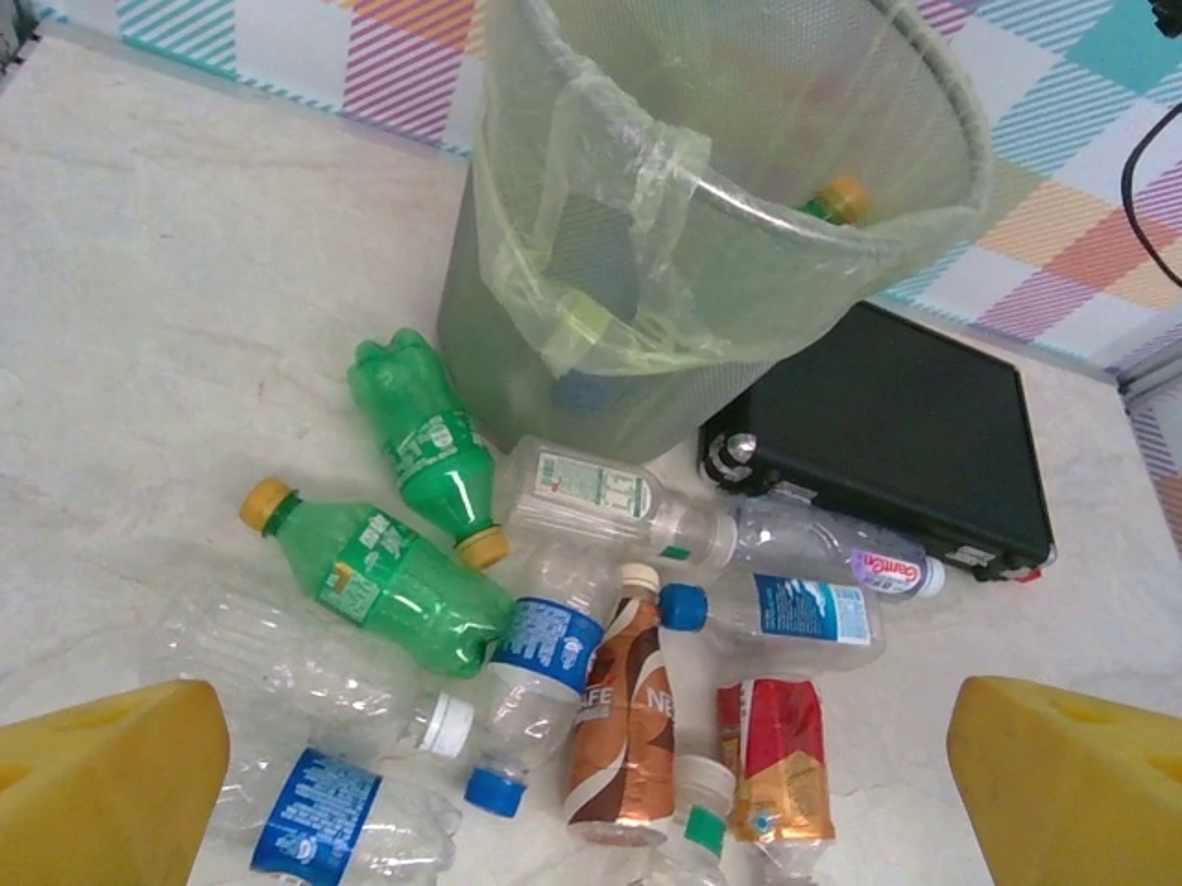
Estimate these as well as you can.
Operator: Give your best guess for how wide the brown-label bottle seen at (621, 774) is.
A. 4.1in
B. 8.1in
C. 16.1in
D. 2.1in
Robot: D
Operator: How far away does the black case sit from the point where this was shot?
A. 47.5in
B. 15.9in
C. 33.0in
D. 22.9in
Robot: D
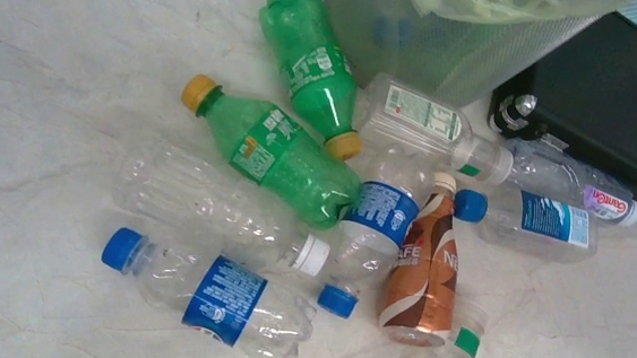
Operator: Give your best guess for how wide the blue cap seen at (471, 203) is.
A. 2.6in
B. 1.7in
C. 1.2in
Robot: C
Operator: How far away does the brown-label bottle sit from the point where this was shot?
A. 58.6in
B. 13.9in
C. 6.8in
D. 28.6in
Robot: B
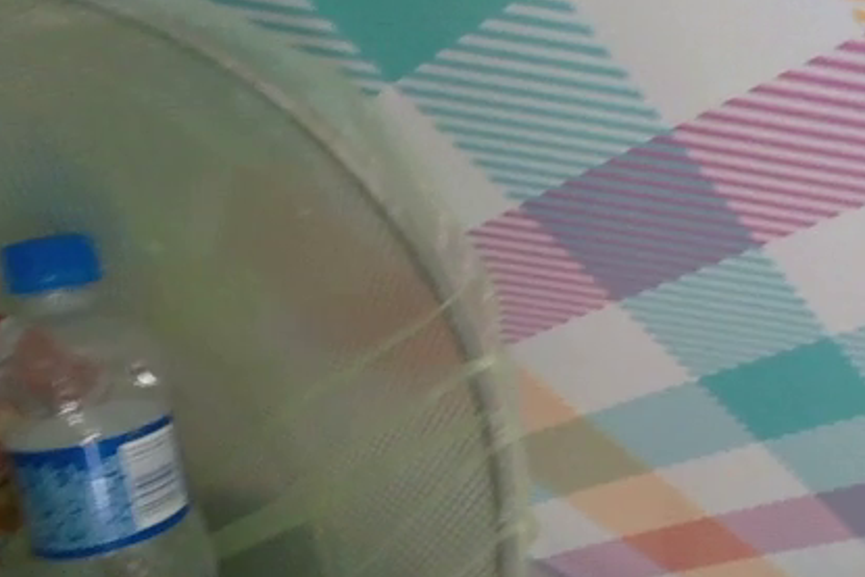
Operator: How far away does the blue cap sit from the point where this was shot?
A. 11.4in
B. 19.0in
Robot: A
